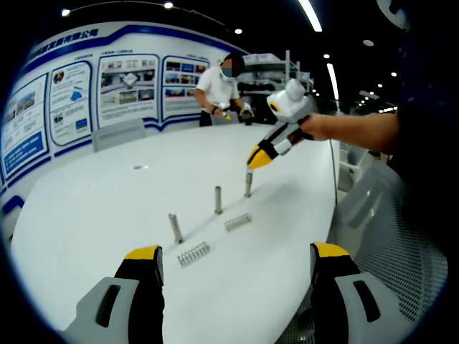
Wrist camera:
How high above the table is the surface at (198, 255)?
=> ~0 centimeters
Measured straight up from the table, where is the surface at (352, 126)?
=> ~20 centimeters
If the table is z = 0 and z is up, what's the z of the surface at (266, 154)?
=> ~11 centimeters
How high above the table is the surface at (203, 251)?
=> ~0 centimeters
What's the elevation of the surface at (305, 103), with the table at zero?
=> ~23 centimeters
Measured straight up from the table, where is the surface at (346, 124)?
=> ~20 centimeters
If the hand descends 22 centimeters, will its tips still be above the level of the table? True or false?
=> false
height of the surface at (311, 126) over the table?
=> ~18 centimeters
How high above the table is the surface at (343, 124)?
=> ~20 centimeters
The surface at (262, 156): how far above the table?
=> ~11 centimeters
